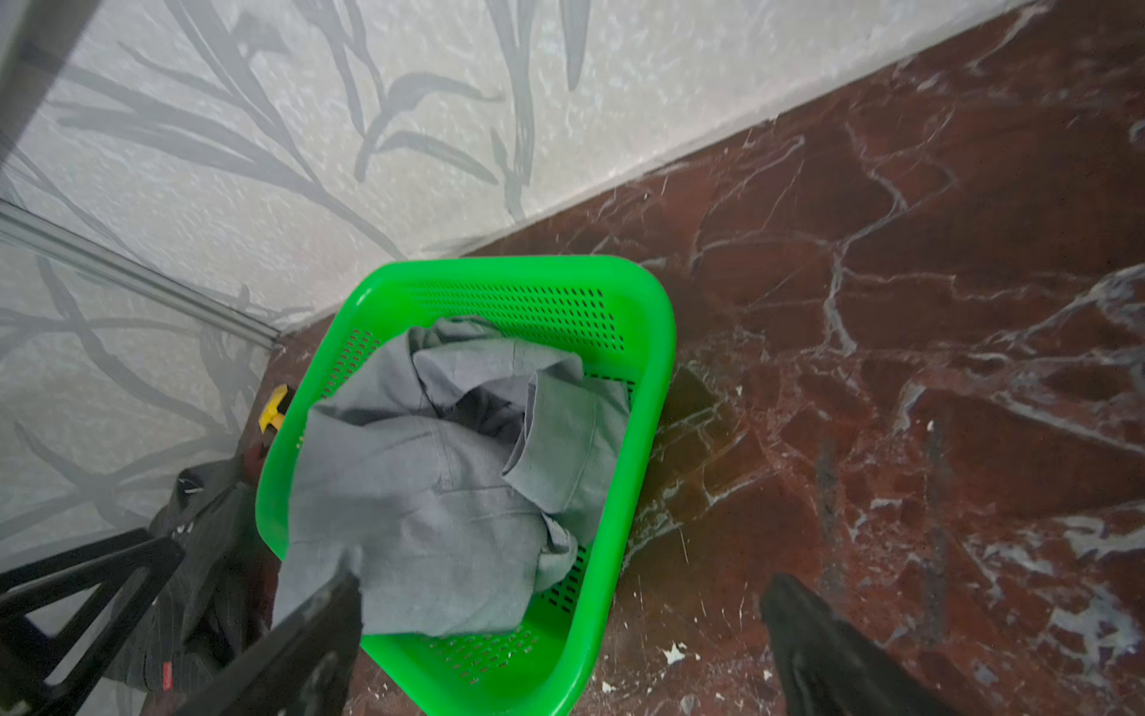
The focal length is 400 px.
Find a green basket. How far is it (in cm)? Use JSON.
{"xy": [586, 304], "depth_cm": 30.9}
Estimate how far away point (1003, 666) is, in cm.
18.3
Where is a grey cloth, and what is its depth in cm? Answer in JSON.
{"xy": [459, 453], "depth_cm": 30.0}
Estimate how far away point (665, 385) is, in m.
0.220
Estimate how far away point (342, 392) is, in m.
0.357
